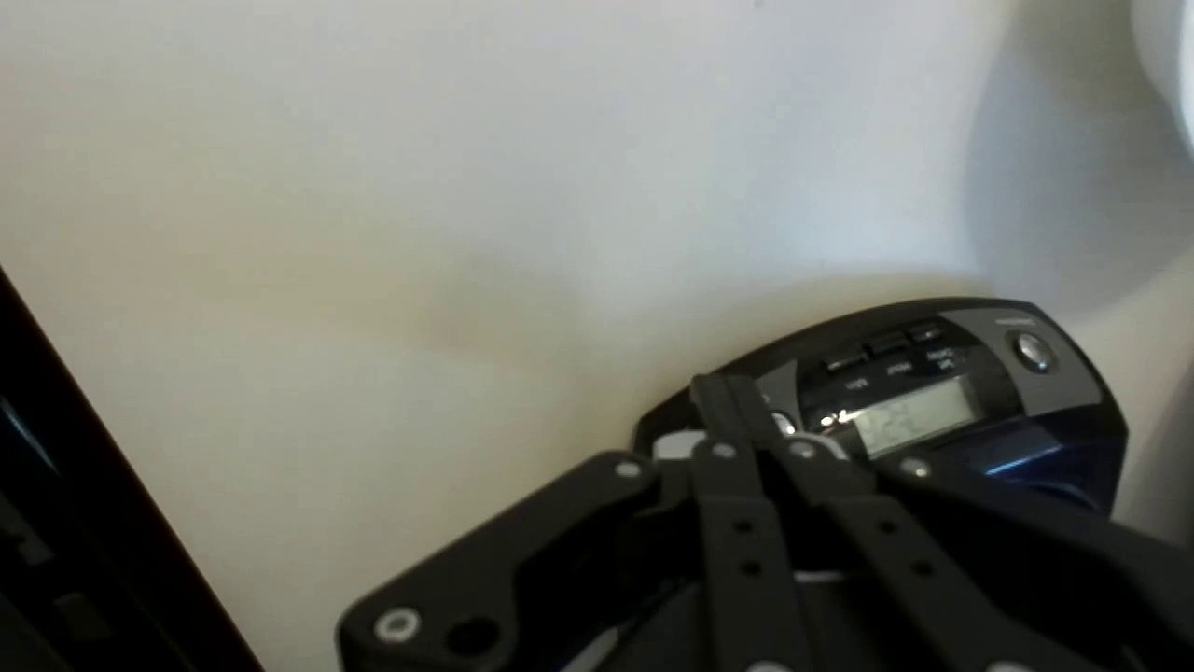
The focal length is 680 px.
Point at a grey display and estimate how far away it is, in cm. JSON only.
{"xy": [917, 415], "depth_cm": 18.1}
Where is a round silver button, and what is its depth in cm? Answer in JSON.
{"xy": [1034, 352], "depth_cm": 19.3}
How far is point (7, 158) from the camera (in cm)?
12.1
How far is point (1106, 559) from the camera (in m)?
0.096
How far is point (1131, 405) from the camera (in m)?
0.282
